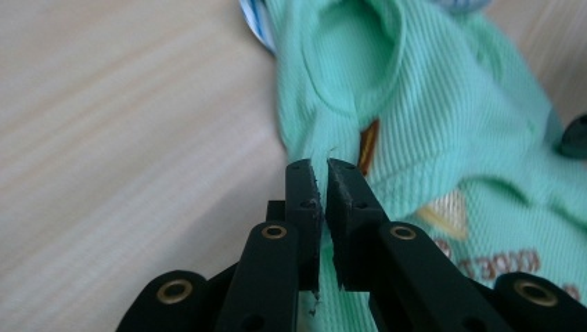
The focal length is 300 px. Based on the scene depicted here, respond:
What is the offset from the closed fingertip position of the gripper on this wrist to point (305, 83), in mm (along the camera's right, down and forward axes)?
(-5, -43, 16)

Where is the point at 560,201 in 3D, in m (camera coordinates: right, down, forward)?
(0.115, 0.015, 0.128)

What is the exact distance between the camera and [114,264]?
4.59 inches

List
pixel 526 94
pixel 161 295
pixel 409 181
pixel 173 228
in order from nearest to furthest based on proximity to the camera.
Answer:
pixel 161 295 < pixel 409 181 < pixel 173 228 < pixel 526 94

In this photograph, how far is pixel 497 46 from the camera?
153mm

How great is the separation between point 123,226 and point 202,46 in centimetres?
9.8

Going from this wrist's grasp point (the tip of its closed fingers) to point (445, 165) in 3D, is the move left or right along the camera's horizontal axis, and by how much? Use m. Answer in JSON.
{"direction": "right", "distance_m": 0.044}

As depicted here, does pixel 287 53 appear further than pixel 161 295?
Yes

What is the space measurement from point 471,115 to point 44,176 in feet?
0.580

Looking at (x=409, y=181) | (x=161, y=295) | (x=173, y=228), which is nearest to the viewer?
(x=161, y=295)

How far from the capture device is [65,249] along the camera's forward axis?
4.59 inches

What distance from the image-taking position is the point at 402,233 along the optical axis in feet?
0.233

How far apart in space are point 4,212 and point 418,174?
16.0 centimetres

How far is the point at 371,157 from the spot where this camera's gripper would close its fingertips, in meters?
0.023

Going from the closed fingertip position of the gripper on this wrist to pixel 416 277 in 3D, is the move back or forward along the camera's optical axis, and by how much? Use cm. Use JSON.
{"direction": "back", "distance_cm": 5.8}

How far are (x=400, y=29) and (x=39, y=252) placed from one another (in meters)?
0.173

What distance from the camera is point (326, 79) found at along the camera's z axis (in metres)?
0.139

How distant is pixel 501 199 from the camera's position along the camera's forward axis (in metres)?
0.119

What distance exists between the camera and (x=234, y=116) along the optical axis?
145mm

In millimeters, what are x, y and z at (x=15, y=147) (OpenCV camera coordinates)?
(-120, -8, 129)

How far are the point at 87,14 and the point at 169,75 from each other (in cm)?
5.9

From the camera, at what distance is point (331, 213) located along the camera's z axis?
0.302 ft

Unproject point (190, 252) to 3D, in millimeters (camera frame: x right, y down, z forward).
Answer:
(-42, 35, 121)

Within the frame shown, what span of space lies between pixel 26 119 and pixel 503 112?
211 millimetres

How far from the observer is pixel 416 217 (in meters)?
0.108
